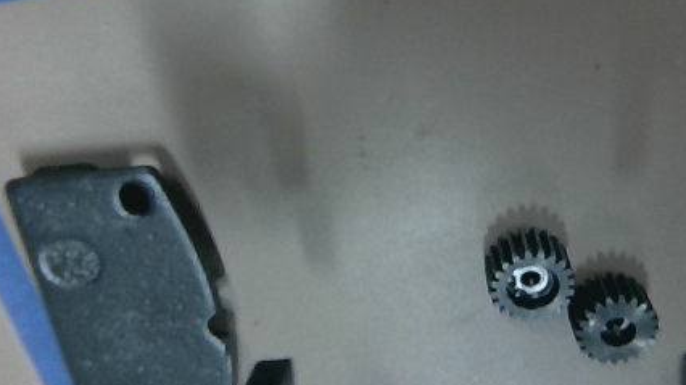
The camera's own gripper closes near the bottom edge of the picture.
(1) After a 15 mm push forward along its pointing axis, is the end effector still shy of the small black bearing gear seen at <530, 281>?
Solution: yes
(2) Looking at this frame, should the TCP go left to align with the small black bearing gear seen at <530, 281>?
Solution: no
